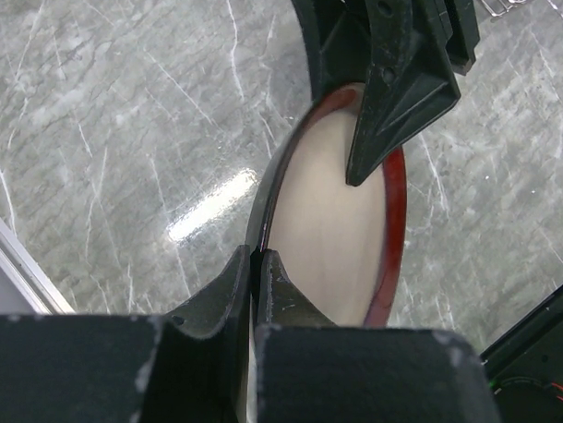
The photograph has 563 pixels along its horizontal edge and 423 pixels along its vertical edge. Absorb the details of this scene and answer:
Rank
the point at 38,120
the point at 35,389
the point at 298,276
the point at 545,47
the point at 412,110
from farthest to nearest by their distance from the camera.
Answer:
the point at 545,47
the point at 38,120
the point at 412,110
the point at 298,276
the point at 35,389

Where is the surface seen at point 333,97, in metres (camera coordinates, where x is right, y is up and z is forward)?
(0.028, 0.061, 0.192)

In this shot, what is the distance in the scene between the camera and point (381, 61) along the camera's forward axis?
169 millimetres

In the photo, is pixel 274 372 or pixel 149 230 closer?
pixel 274 372

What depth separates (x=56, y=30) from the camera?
0.309 m

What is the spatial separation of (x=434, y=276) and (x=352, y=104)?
18.5cm

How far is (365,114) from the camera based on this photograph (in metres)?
0.194

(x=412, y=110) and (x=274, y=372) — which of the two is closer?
(x=274, y=372)

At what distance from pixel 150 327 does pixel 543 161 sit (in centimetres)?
38.8

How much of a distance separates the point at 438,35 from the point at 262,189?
4.23 inches

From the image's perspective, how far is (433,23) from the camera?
0.156 metres

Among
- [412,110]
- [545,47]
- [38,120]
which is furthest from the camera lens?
[545,47]

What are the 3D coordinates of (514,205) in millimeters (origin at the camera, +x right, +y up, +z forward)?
(209, 5, 324)

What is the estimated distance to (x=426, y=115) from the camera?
0.214 meters

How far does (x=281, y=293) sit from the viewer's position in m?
0.096

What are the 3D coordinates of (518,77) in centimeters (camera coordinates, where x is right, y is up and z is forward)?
(21.5, 12.2, 32.8)

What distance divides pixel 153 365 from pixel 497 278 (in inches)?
13.98

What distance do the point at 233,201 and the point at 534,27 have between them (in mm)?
316

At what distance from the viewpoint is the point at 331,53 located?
0.651 feet

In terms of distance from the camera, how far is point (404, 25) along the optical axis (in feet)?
0.480

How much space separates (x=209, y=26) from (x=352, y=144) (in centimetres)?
19.3

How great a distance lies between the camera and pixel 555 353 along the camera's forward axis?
0.313 m

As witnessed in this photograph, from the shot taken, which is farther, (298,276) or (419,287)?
(419,287)
